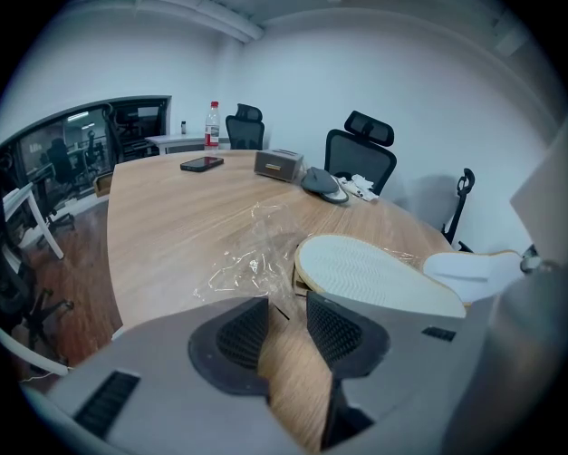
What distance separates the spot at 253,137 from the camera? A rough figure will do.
About 140 cm.
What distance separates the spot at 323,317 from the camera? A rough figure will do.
About 8 cm.
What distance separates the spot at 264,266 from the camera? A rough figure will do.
About 14 cm.
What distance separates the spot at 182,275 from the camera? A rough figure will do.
About 11 cm.
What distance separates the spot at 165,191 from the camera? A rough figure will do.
About 22 cm.
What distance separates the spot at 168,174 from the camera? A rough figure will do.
About 28 cm.
